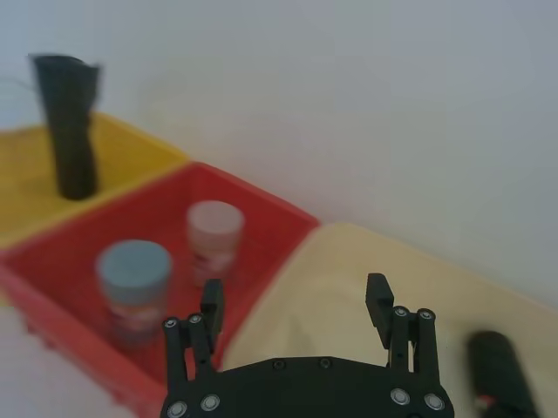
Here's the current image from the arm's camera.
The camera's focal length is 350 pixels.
Prompt: which is deeper the point at (306, 73) or the point at (36, 117)
Return JSON.
Response: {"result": "point at (36, 117)"}

Prompt: What's the camera depth reading for the point at (238, 180) in cm? Return JSON.
Response: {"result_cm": 41.2}

Prompt: Does the gap between the lens and the point at (5, 168) exceed 60 cm? Return JSON.
Response: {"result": false}

Prompt: Measure the point at (350, 331) to the point at (306, 73), straight line. (in cm) Return JSON.
Response: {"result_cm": 29.0}

